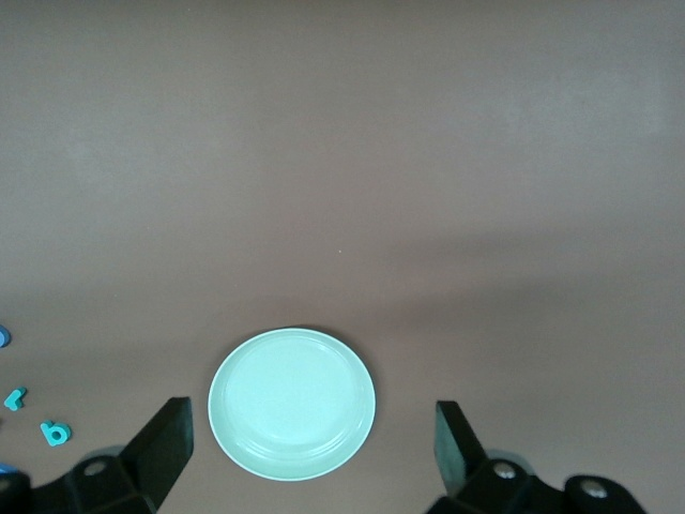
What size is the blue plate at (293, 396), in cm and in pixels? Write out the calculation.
Physical size ≈ 19.7 cm
Edges: (209, 404), (375, 404)
Size in the image = 375 - 209 = 166 px
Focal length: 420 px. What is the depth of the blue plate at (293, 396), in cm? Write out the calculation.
Depth = focal length × physical size / size in the image = 420 × 19.7 / 166 = 49.8 cm
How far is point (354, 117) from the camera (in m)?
0.46
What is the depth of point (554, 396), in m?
0.54
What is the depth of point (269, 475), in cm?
50.5
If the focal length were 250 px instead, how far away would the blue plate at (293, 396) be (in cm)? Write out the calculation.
Depth = focal length × physical size / size in the image = 250 × 19.7 / 166 = 29.7 cm
